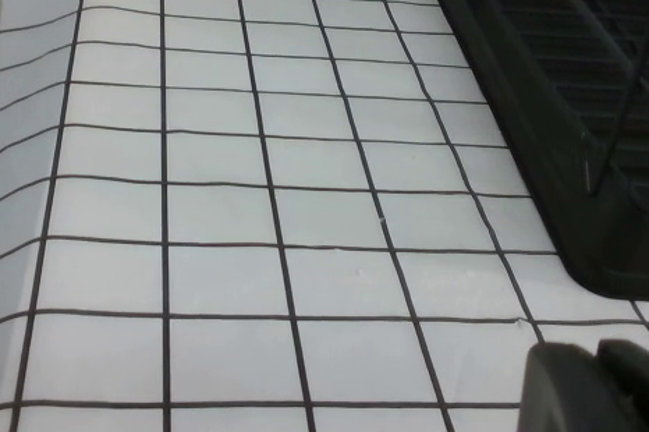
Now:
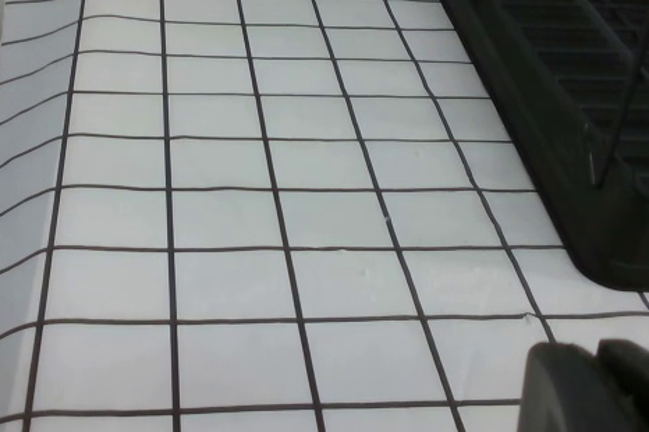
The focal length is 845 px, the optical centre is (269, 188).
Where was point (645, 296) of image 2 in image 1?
[636, 304]
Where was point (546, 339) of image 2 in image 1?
[537, 344]
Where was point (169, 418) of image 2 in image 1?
[159, 412]
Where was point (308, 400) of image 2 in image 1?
[299, 398]
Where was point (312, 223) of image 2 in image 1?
[307, 222]
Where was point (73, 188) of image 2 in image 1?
[68, 179]
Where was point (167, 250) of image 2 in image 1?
[161, 243]
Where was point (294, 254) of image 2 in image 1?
[288, 252]
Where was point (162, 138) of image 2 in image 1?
[159, 132]
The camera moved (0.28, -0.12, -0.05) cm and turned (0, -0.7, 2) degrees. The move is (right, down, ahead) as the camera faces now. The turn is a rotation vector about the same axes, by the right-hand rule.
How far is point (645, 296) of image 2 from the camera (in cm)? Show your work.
Match in image 1: (636, 304)
Lens distortion: small
Without the rotation = (636, 304) rotated by (0, 0.7, -2) degrees = (652, 292)
Shift in x = 652 - 645 = 7 px, too small to triangulate
Depth by eye ≈ 35.2 cm
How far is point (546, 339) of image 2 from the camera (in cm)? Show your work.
Match in image 1: (537, 344)
Lens distortion: small
Without the rotation = (537, 344) rotated by (0, 0.7, -2) degrees = (554, 335)
Shift in x = 554 - 546 = 8 px, too small to triangulate
Depth by eye ≈ 32.6 cm
